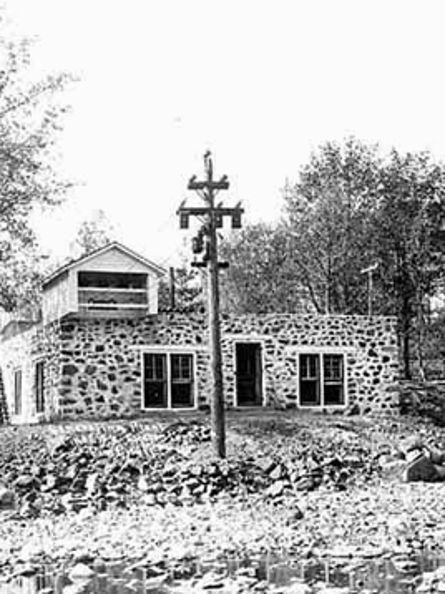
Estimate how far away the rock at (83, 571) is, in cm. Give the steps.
Edges: (68, 572), (95, 572)
Actual size ≈ 36.0 cm
Size in the image = 95 - 68 = 27 px
Focal length ≈ 1030 px
Distance from the camera = focal length * actual size / size in the image = 1030 * 36.0 / 27 = 1373.3 cm
